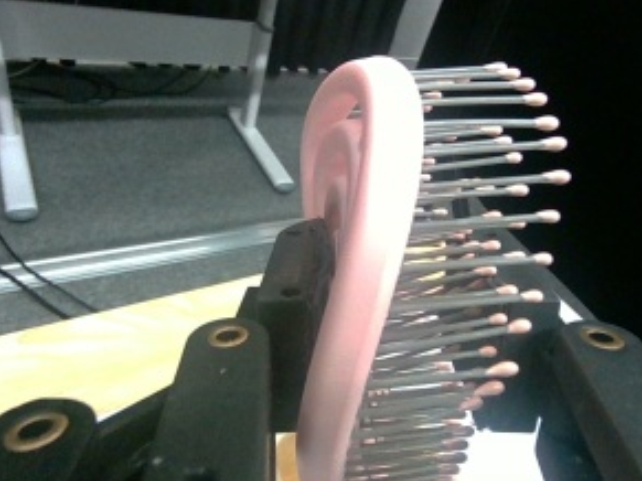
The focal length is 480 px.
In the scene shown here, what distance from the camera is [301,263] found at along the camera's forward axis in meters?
0.09

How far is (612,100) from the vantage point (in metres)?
0.82

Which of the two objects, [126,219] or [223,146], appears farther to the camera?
[223,146]

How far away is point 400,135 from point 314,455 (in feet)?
0.16

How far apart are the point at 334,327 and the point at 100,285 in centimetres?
121.3

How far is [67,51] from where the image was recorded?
1389 mm

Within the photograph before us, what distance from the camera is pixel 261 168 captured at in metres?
1.66

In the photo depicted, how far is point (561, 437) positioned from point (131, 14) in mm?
1590

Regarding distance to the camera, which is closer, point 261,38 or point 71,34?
point 71,34

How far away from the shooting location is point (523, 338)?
7.8cm

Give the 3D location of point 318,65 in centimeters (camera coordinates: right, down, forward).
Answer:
(-0.8, -84.6, 231.9)

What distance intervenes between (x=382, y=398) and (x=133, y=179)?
1.51 m

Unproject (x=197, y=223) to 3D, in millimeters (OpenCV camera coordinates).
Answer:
(-351, -47, 1389)

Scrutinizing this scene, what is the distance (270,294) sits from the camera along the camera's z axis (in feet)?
0.27

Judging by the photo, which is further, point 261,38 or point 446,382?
point 261,38

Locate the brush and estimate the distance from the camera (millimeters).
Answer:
(360,254), 63 millimeters

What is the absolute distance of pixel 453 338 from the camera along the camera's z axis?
0.258 ft

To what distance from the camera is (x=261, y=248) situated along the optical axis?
1381mm
